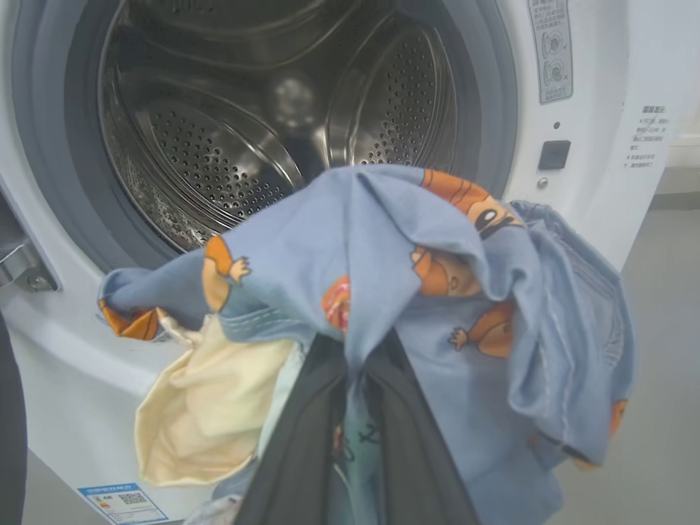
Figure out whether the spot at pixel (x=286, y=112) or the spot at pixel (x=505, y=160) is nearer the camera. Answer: spot at pixel (x=505, y=160)
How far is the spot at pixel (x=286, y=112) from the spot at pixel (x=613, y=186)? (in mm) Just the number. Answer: 423
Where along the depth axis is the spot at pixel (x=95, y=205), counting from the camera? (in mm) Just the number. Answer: 230
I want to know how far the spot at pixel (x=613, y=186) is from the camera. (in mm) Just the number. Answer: 245
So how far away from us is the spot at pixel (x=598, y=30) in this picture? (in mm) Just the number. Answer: 197
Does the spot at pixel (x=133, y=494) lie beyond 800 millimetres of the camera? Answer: no
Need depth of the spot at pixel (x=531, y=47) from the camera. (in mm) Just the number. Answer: 203
